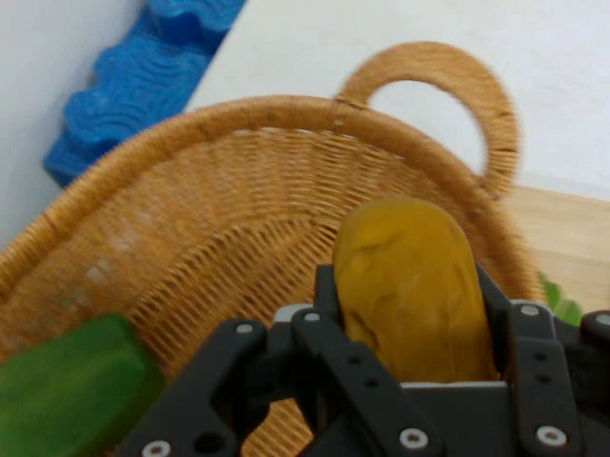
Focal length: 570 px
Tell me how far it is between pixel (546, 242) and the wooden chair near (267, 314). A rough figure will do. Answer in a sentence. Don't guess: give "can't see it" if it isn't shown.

can't see it

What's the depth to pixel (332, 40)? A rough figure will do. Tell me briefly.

Around 48 cm.

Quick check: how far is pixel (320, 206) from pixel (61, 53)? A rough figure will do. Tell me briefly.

30 cm or so.

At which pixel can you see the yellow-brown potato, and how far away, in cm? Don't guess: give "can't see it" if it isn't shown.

(411, 287), 16 cm

